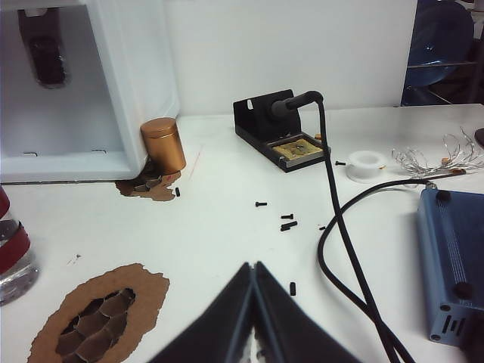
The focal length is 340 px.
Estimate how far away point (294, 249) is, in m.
0.340
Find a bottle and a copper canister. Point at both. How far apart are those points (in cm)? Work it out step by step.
Bottle: at (19, 270), depth ≈ 29.7 cm
Copper canister: at (160, 131), depth ≈ 45.3 cm
Gap in the image plane ≈ 16.4 cm
Depth gap = 45.3 - 29.7 = 15.6 cm
Straight-line distance = sqrt(gap in the image plane^2 + depth gap^2) = sqrt(16.4^2 + 15.6^2) = 22.6 cm
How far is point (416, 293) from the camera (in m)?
0.290
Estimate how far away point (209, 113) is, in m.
0.688
